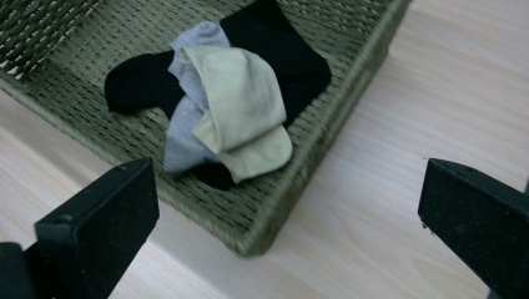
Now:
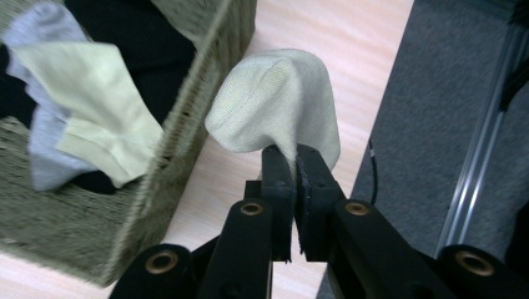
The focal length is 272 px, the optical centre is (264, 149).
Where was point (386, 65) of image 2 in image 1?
out of view
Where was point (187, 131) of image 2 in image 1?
[338, 118]
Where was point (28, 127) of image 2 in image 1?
[169, 116]
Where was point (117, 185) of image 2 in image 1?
[236, 179]
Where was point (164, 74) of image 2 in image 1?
[296, 83]
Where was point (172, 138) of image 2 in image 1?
[335, 112]
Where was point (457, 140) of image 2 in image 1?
out of view
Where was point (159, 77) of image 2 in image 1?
[290, 86]
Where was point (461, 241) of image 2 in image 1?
out of view
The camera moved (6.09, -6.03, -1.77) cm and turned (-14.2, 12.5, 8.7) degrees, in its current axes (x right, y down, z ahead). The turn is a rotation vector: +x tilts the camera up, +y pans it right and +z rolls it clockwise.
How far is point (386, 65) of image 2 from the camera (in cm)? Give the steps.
Same point in image 1: out of view, so can't triangulate
Depth by eye ≈ 30.9 cm
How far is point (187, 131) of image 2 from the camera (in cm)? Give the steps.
Same point in image 1: (338, 118)
Lens distortion: small
Corrected for the turn = (338, 118) rotated by (14.2, -12.5, -8.7) degrees = (269, 42)
Parallax in y = 42 − 131 = -89 px
Pixels from centre = 42 − 149 = -107 px
Depth = (focal length × move down − pixels from centre × move ahead) / parallax = (272 × (-6.03) − (-107) × (-1.77)) / (-89) = (-1640.16 − 189.39) / (-89) = -1829.55 / (-89) = 20.6 cm
